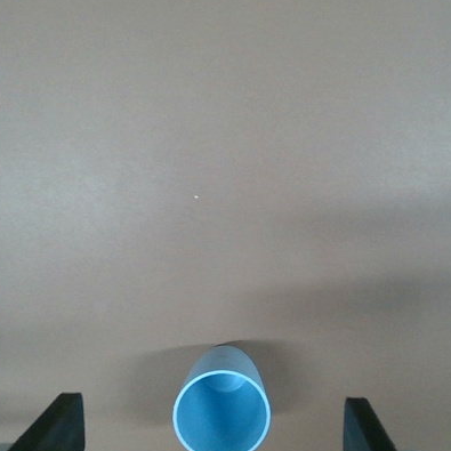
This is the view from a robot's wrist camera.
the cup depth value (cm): 43.1
